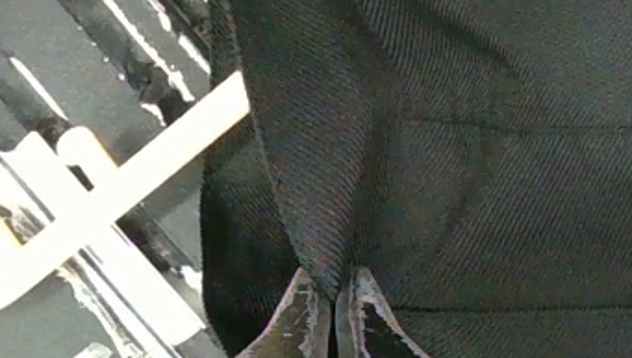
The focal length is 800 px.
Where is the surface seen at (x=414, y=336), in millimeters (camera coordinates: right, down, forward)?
(23, 37, 189)

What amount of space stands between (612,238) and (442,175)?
0.139 ft

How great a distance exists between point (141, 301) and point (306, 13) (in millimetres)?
94

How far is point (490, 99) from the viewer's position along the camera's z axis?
0.612 feet

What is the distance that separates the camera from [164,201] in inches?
8.49

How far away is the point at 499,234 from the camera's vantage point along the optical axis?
0.185m

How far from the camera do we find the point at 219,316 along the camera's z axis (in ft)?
0.665

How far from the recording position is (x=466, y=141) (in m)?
0.186

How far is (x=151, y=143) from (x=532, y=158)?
0.099 m

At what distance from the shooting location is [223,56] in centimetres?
20.4

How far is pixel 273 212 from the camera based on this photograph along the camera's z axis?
19.7 cm

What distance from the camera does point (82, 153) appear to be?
216mm

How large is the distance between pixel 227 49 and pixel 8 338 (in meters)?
0.100

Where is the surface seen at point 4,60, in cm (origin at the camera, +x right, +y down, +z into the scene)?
(-8.3, -3.2, 21.7)

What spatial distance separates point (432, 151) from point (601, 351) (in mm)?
62

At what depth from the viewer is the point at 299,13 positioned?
16.8cm

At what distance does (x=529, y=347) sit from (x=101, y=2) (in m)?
0.140

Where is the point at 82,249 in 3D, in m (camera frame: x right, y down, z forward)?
(-0.063, 0.019, 0.217)
